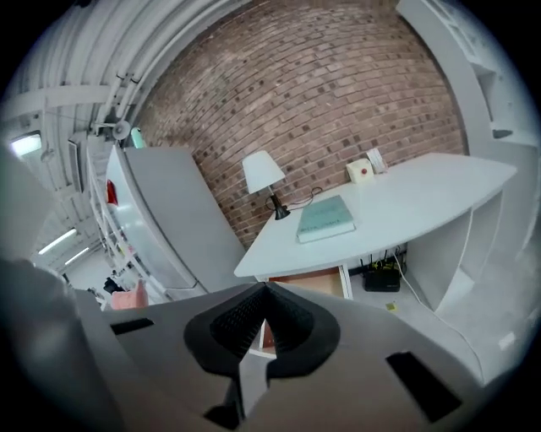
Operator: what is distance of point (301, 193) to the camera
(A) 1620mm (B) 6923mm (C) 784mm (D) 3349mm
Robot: (C) 784mm
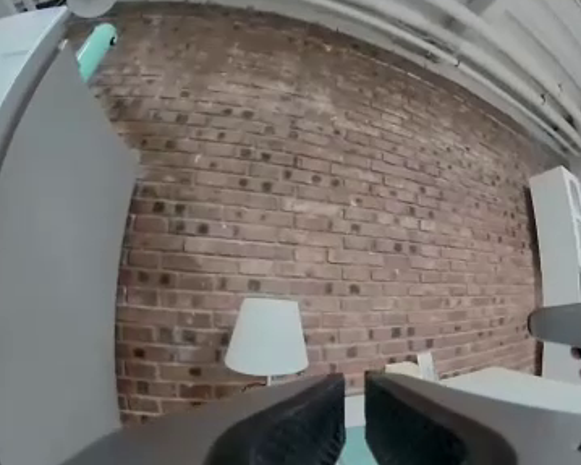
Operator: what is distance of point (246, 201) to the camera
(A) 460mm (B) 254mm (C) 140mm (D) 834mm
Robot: (D) 834mm
